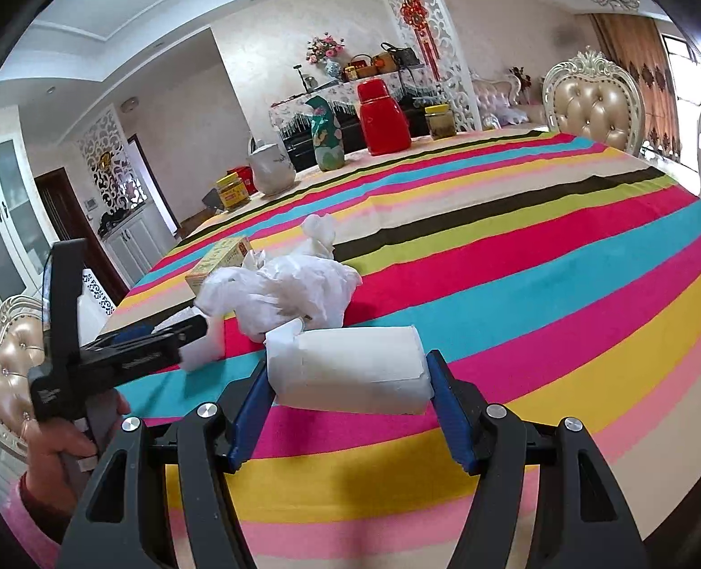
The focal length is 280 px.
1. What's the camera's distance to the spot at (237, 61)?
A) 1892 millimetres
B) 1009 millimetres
A)
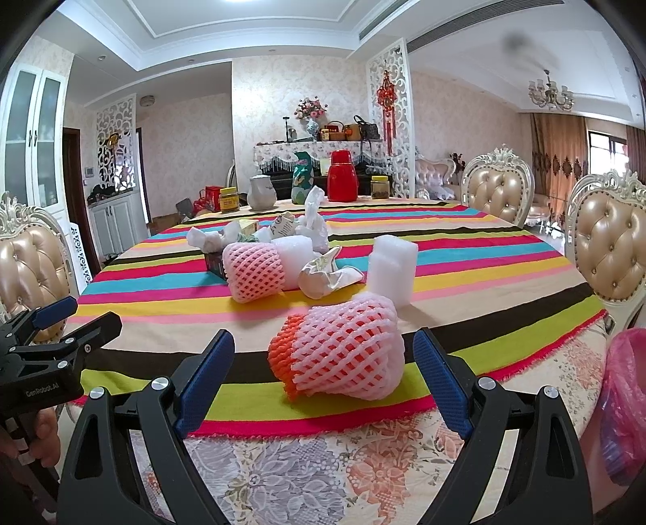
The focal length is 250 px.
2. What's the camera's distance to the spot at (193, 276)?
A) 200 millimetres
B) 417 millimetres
B)
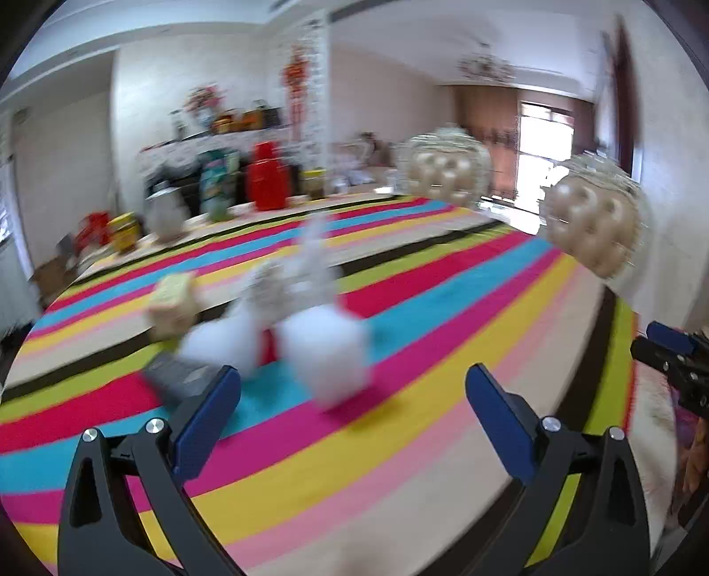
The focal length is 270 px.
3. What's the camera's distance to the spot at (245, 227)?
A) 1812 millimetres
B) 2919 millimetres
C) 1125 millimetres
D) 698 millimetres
D)
